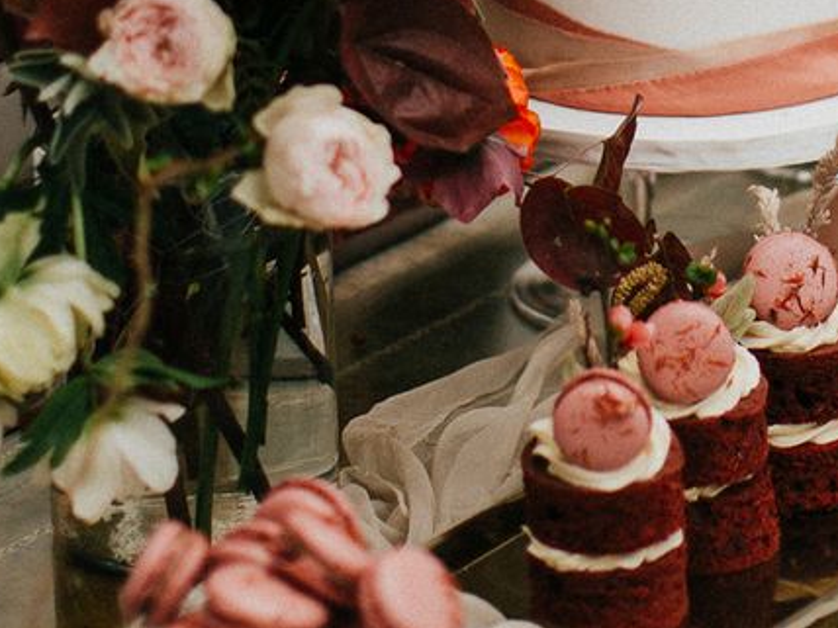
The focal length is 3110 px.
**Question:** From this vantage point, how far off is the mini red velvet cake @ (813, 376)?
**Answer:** 44.0 inches

